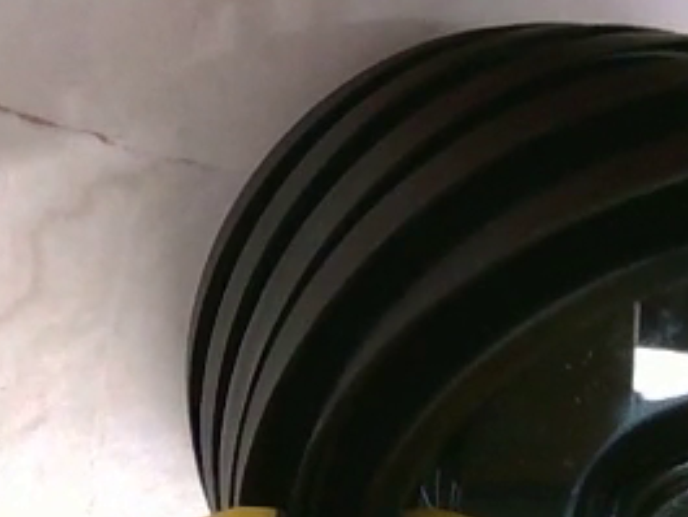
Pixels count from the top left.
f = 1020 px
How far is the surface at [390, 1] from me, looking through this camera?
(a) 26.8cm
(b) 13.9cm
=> (b)
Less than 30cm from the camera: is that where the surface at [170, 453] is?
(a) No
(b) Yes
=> (b)
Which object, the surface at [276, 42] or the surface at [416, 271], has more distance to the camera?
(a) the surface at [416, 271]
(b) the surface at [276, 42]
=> (b)
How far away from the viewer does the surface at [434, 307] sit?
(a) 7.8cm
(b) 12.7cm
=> (a)
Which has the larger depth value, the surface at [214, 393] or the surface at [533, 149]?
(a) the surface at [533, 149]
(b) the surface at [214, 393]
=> (b)
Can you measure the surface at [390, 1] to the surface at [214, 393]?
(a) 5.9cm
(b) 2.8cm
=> (a)
